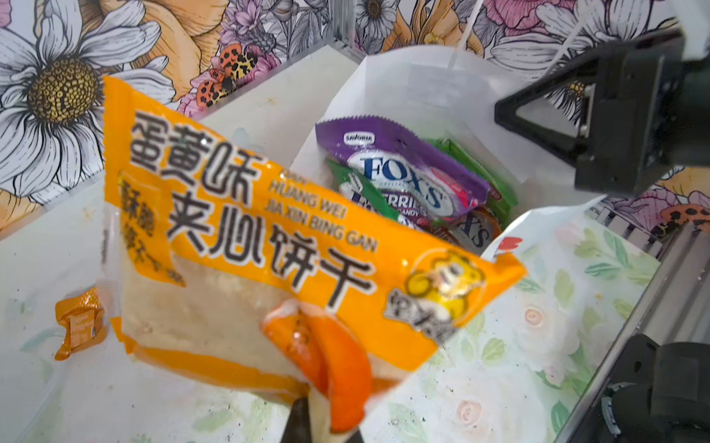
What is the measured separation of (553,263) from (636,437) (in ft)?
0.67

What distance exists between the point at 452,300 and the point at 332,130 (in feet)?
0.65

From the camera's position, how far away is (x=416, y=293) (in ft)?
0.24

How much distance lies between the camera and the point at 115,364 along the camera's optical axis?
38.5 centimetres

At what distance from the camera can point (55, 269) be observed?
44.9 cm

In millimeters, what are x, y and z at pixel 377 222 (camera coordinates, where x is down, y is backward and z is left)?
(0, -76, -5)

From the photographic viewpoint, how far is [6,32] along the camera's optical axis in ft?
1.24

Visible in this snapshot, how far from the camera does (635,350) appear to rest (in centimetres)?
43.2

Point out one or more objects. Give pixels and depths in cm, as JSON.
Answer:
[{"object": "large orange snack packet", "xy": [271, 232], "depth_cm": 7.8}]

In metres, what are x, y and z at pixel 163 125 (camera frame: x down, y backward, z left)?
(-0.022, -0.078, 0.048)

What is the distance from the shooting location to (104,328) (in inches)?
15.83

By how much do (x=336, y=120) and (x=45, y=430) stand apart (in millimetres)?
470

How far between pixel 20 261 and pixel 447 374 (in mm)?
637

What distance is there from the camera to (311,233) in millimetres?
76

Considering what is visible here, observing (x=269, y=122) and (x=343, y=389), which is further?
(x=269, y=122)

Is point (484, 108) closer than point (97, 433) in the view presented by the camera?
Yes

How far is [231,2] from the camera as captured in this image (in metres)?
0.58

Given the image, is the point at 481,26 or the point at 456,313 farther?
the point at 481,26
